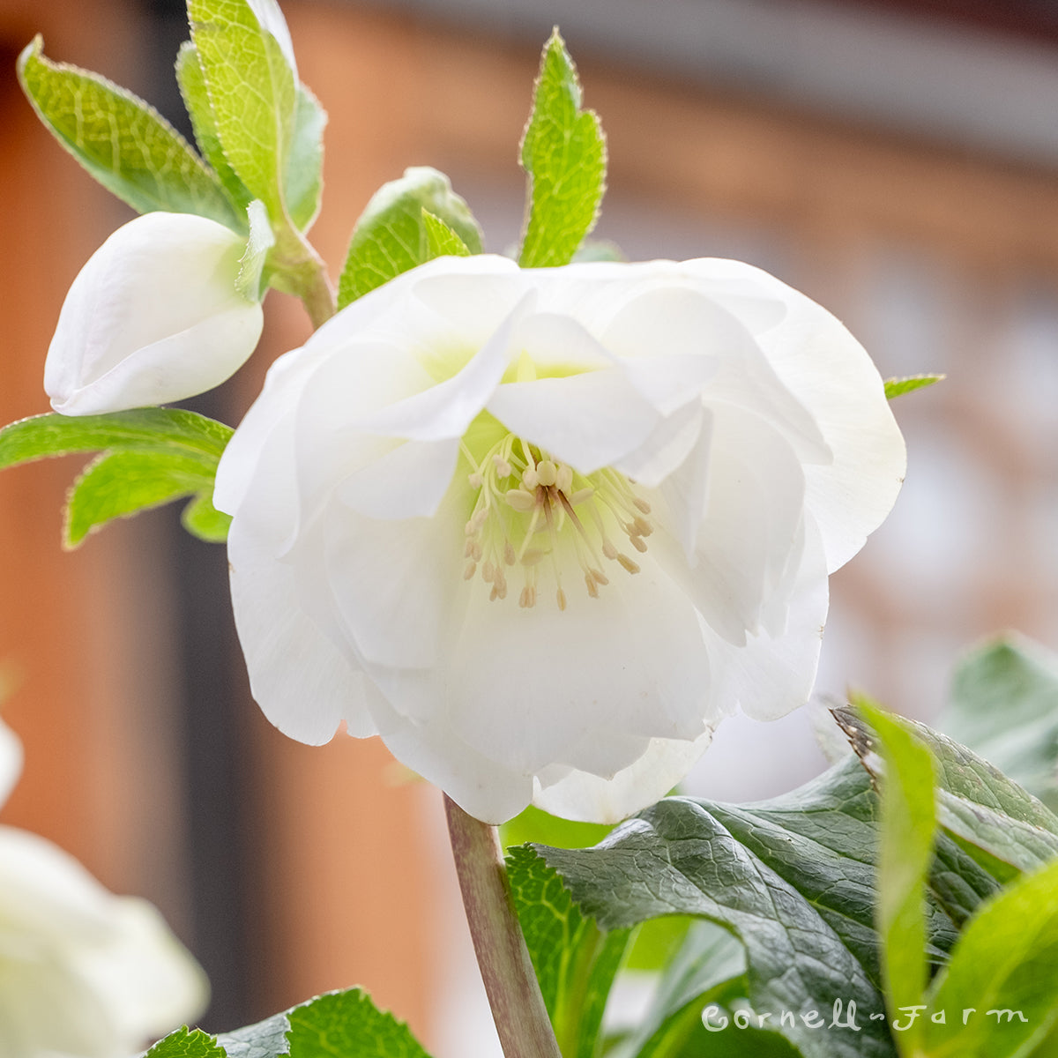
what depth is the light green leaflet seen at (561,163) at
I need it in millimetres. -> 191 mm
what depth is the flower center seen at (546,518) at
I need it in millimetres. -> 203 mm
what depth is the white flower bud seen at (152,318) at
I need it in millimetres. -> 179 mm
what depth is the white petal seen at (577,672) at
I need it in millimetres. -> 182 mm
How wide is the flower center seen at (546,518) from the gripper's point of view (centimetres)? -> 1.9 cm
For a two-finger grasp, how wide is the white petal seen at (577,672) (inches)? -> 1.0 in
